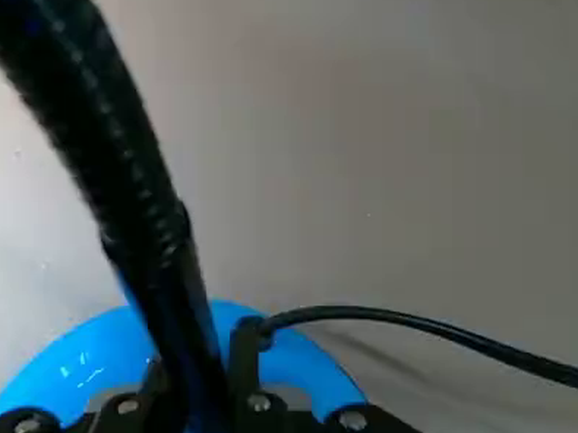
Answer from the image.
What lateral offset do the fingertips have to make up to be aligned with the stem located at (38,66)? 0.4 inches left, approximately.
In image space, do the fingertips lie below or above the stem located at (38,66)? The fingertips appear below the stem located at (38,66) in the image.
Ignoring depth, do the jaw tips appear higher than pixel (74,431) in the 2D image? Yes.
